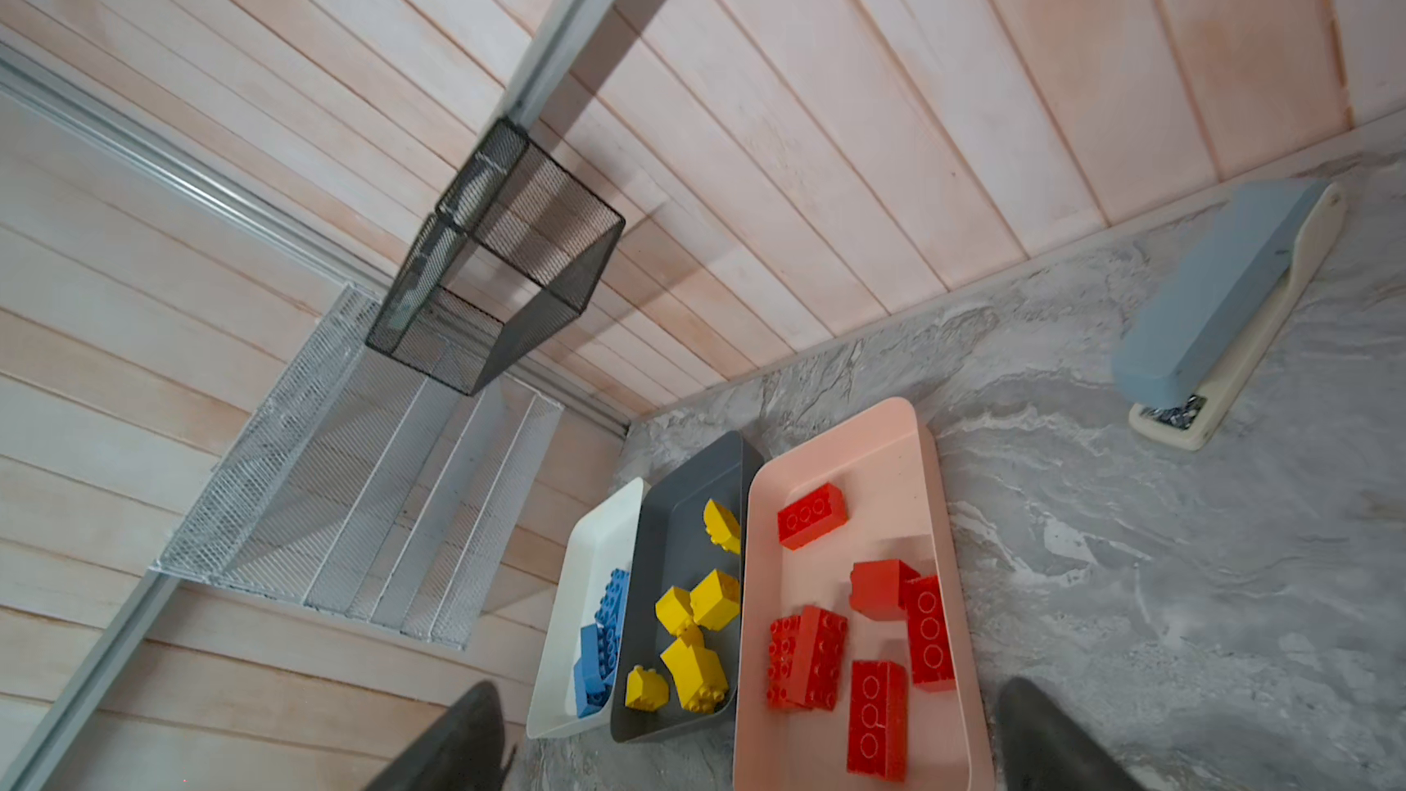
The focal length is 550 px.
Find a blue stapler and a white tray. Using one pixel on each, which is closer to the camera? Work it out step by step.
Blue stapler: pixel (1204, 330), depth ≈ 28.4 cm
White tray: pixel (603, 535), depth ≈ 81.0 cm
Compare the depths: 28.4 < 81.0
Answer: blue stapler
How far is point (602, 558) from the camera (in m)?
0.792
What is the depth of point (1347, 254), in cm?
30.4
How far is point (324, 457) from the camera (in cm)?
71.4
